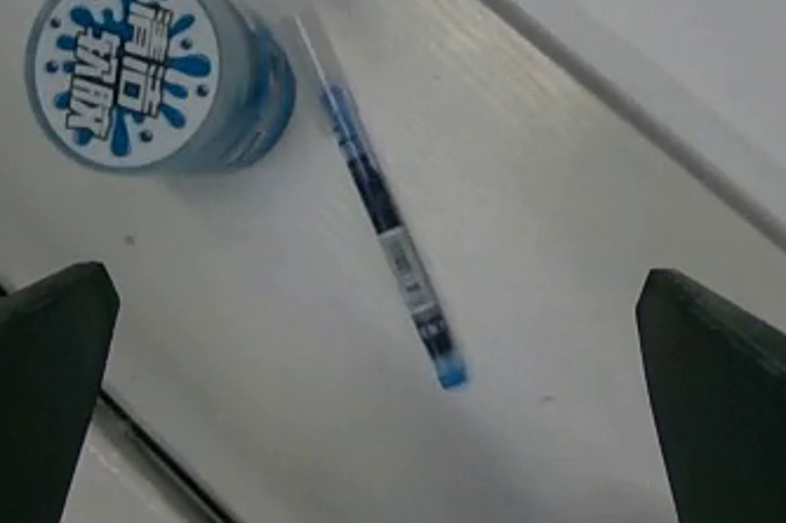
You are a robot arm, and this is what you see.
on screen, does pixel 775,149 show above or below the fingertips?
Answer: Pixel 775,149 appears above the fingertips in the camera image.
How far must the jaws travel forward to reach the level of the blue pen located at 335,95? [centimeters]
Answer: The blue pen located at 335,95: 14.9cm.
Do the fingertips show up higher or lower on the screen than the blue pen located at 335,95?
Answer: In the 2D image, the fingertips appear lower than the blue pen located at 335,95.
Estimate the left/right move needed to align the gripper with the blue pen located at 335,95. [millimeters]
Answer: 20mm to the left, roughly.
